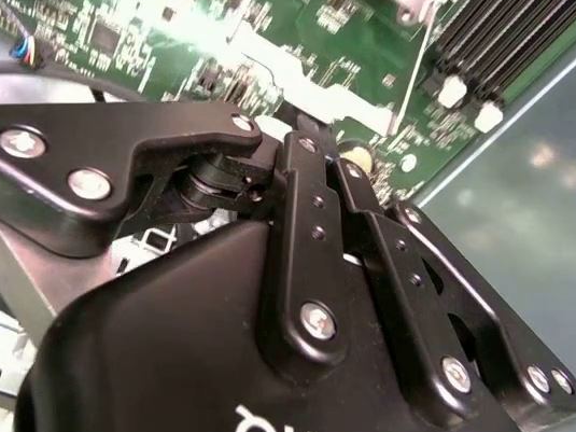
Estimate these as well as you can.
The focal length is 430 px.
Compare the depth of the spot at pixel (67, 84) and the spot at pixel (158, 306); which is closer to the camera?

spot at pixel (158, 306)

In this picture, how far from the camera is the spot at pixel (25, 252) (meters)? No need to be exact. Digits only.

0.07

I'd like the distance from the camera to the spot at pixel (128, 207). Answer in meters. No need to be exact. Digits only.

0.08

